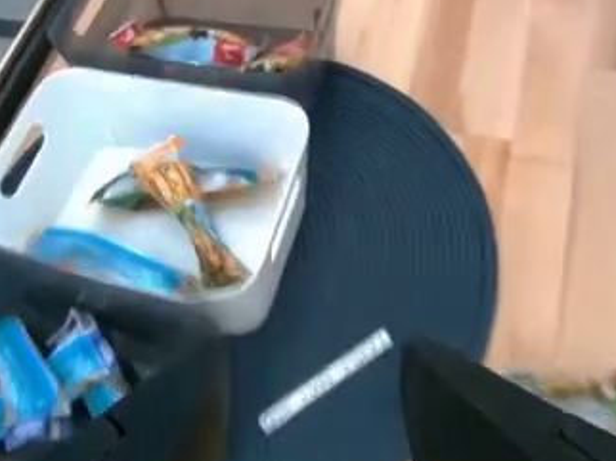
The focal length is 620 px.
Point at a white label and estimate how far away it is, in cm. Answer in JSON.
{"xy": [360, 356], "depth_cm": 39.0}
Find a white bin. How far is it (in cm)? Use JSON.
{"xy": [106, 111], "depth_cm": 45.7}
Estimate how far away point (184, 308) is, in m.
0.344
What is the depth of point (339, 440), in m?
0.368
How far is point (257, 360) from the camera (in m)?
0.398
